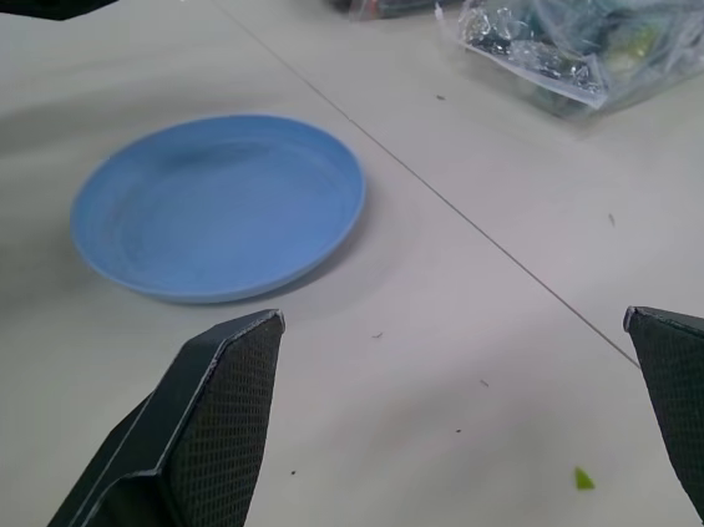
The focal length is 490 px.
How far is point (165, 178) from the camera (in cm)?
37.1
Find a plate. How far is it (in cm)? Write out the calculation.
Position in the image: (216, 211)
Endpoints: (72, 209), (360, 209)
Size in the image = 360 − 72 = 288 px
Actual size ≈ 19.6 cm
Distance = focal length × actual size / size in the image = 490 × 19.6 / 288 = 33.3 cm
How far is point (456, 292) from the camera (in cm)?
31.6
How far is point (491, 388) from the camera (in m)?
0.266
